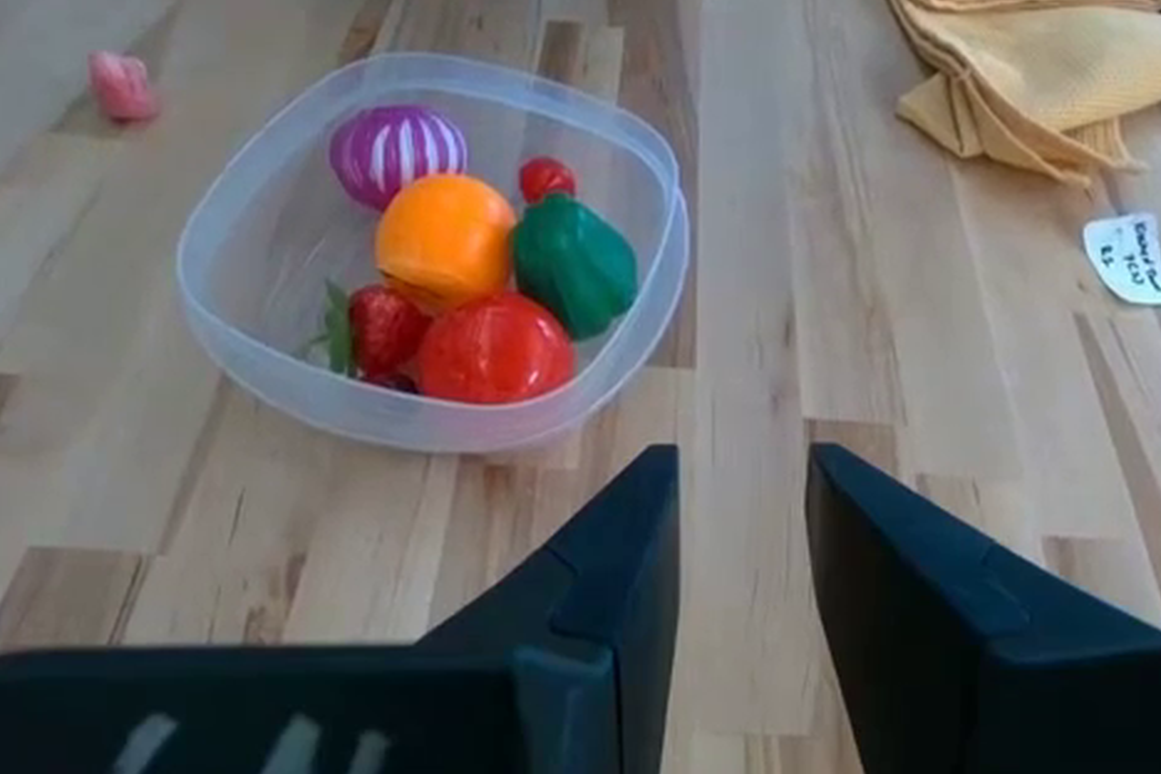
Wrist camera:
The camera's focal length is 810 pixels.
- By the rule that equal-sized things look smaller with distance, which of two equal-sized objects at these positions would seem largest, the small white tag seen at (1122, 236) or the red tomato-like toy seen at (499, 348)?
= the red tomato-like toy
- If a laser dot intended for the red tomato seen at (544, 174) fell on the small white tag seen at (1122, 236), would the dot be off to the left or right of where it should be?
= right
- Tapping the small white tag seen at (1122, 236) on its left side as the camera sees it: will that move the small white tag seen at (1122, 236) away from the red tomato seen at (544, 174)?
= yes
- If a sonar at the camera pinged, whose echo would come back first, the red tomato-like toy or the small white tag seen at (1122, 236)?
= the red tomato-like toy
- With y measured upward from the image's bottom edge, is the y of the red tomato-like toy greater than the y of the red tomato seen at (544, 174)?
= no
